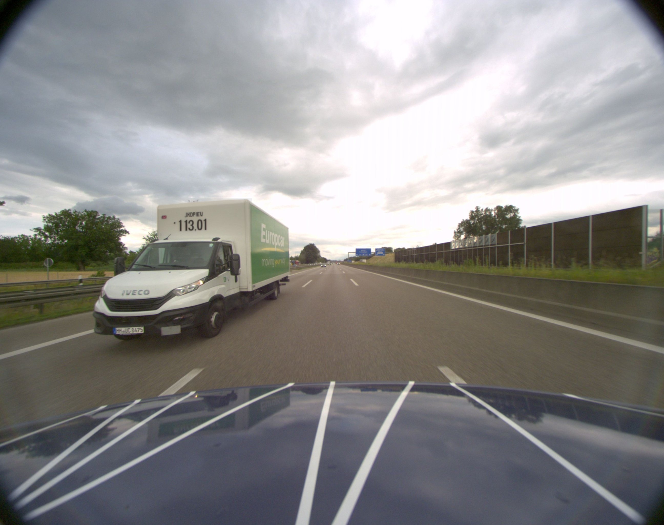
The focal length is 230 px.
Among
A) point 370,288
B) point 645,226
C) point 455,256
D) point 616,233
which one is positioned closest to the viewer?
point 370,288

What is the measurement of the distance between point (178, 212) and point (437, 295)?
10400 millimetres

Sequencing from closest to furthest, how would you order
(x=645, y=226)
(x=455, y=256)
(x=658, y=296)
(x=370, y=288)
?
1. (x=658, y=296)
2. (x=370, y=288)
3. (x=645, y=226)
4. (x=455, y=256)

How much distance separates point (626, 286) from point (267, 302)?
10463 mm

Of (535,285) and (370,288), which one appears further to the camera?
(370,288)

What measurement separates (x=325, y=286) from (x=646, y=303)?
13.5m

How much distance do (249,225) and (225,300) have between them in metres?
2.17

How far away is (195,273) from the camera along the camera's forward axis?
16.5ft

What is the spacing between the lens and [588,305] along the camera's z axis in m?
5.29

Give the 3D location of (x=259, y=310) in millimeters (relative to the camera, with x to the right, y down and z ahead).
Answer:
(-2714, 1646, 8569)

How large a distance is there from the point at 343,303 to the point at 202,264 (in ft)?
16.8

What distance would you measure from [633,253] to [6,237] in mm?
153117

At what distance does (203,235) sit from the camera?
6.49 m

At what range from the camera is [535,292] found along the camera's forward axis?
6.83 metres

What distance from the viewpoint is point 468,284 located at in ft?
33.0

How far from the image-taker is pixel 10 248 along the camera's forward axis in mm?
78689

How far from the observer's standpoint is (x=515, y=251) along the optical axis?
4092cm

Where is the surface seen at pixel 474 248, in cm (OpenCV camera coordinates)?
(3205, -380, 5287)

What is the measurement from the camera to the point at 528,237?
125 ft

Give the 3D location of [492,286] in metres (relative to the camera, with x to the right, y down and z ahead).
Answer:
(5.83, 0.78, 8.54)

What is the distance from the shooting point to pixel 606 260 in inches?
1051

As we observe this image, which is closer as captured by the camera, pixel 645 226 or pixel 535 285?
pixel 535 285
